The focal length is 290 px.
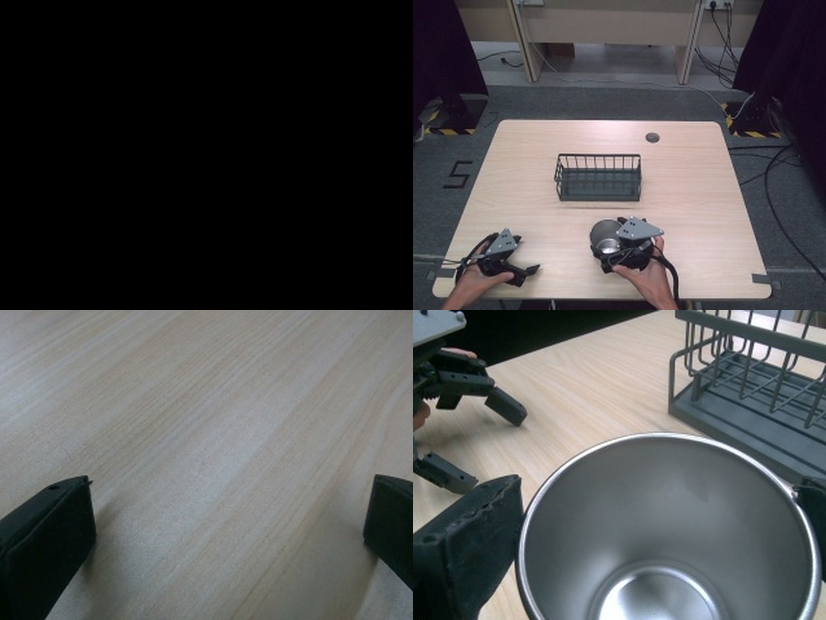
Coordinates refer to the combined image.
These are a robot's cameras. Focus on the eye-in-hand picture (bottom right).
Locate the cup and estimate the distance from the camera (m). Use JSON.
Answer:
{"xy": [667, 525], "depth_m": 0.111}

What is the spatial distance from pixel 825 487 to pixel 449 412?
0.37 metres

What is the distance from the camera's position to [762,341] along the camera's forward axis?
0.19 meters

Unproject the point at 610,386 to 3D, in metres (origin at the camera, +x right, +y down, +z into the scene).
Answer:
(-0.011, -0.095, 0.353)

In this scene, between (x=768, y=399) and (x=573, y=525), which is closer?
(x=573, y=525)

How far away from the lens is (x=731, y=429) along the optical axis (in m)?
0.25

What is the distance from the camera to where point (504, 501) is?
7.7 cm

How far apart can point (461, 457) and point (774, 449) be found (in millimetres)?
279

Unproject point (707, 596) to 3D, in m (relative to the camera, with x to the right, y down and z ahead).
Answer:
(0.032, 0.047, 0.103)

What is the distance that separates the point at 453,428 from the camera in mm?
315

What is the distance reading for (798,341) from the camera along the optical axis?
17.3 centimetres

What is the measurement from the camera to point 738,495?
9.4 cm

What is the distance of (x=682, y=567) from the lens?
0.11m

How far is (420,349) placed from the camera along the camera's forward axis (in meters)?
0.21

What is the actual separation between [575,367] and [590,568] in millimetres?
349

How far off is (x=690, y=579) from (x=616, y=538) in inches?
1.27

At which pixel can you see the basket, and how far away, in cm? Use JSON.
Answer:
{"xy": [773, 405], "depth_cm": 20.8}

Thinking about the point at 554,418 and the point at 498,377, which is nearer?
the point at 554,418

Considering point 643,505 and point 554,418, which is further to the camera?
point 554,418
